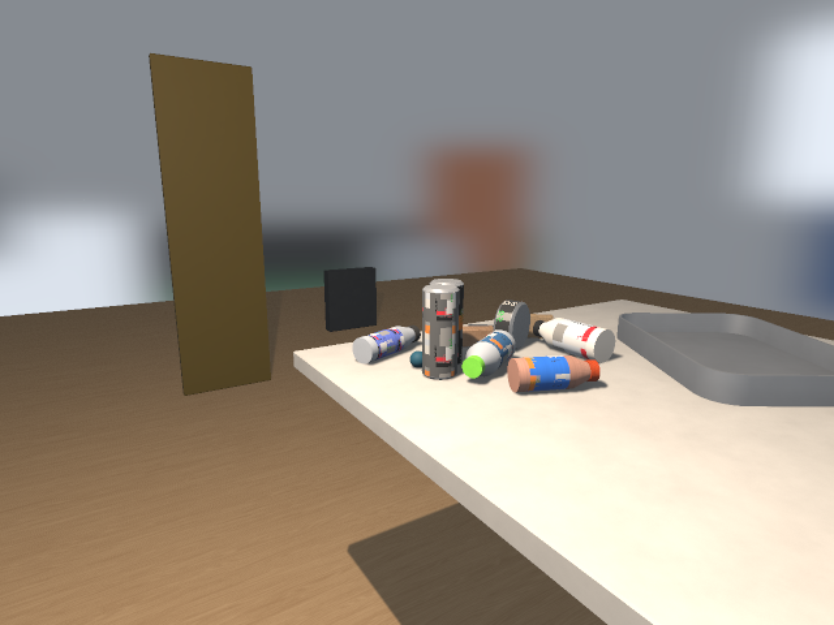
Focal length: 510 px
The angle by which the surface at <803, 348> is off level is 90°.
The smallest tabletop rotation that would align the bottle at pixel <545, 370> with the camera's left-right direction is 10°.
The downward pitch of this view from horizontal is 13°.
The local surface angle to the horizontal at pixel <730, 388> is 90°.
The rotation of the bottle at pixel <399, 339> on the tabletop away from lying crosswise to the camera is 53°.
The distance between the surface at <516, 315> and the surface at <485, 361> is 6 in.
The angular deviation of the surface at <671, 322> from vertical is 0°.
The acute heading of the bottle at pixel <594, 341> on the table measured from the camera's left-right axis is 56°.
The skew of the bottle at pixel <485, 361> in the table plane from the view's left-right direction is 63°.
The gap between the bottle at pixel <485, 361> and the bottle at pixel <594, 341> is 4 in.
